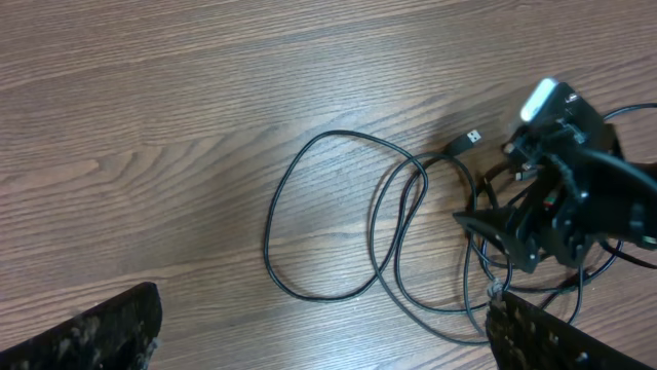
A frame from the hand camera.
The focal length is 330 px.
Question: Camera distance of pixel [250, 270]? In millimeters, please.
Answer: 358 millimeters

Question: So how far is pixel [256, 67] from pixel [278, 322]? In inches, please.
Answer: 10.8 inches

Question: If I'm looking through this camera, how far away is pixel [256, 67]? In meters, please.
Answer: 0.351 meters

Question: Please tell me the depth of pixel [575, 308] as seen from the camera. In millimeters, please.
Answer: 396 millimeters

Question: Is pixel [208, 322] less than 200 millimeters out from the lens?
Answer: No

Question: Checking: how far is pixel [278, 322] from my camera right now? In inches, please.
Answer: 14.3 inches

